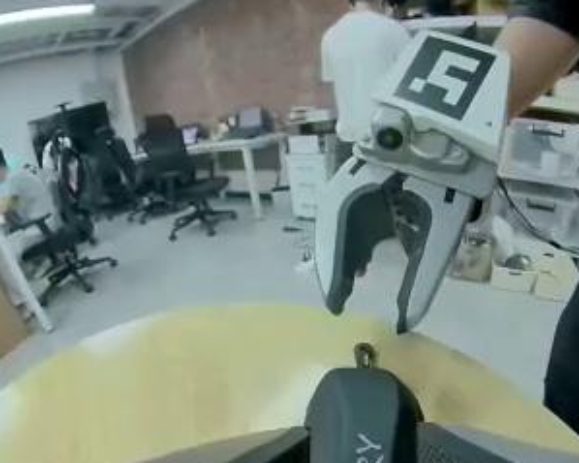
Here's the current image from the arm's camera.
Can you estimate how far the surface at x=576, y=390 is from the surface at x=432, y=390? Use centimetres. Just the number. 16.4
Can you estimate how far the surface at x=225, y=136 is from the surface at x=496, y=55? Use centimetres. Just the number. 336.4
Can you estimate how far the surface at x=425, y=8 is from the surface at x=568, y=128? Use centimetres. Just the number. 112.7
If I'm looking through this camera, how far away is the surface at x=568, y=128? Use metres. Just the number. 1.024
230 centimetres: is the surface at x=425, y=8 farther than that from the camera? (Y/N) N
